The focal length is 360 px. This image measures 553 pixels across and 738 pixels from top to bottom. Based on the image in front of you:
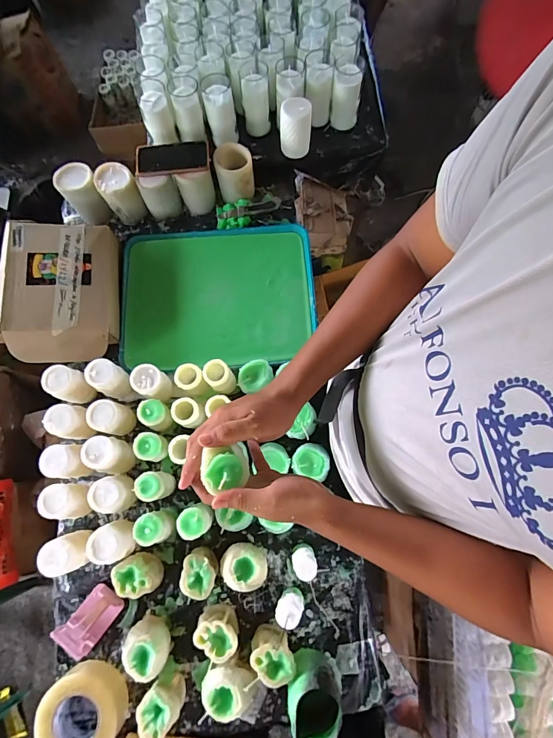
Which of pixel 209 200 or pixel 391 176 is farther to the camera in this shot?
pixel 391 176

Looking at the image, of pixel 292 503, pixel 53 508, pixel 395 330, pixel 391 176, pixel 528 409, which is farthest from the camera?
pixel 391 176

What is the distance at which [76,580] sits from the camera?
2.258 feet

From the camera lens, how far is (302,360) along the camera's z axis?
44.7 centimetres

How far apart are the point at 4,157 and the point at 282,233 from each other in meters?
1.579

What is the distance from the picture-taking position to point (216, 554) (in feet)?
2.285

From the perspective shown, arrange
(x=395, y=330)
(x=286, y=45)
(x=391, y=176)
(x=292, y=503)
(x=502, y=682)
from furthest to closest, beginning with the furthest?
(x=391, y=176), (x=286, y=45), (x=502, y=682), (x=395, y=330), (x=292, y=503)

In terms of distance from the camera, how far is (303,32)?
0.868 meters

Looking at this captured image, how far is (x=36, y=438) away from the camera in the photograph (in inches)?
47.49

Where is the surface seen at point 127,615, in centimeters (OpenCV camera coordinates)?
(-27.7, 45.9, 67.9)

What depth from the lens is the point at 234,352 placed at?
80.4 cm

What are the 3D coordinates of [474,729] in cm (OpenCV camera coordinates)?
(39.0, 71.0, 71.8)

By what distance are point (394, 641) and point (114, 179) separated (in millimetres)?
1507

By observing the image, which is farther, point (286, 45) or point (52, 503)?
point (286, 45)

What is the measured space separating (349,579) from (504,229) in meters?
0.650

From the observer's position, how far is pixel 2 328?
702mm

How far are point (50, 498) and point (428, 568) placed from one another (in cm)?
60.4

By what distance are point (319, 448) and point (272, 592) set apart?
28.2 centimetres

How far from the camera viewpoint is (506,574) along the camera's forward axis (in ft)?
1.167

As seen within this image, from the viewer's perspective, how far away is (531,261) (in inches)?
9.67

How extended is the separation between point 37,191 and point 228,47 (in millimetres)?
922

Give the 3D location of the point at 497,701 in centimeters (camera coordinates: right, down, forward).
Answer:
(45.6, 68.5, 75.1)

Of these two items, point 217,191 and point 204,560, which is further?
point 217,191
